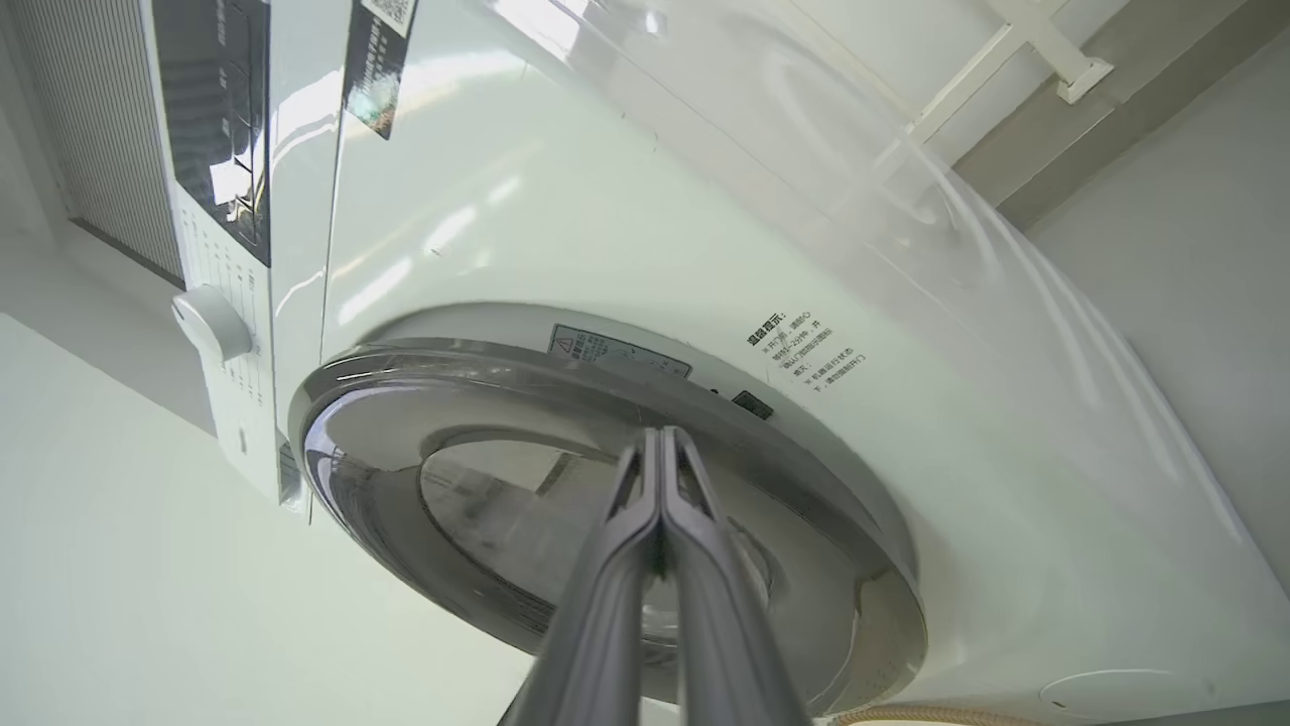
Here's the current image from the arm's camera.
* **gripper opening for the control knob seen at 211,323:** 36 millimeters.
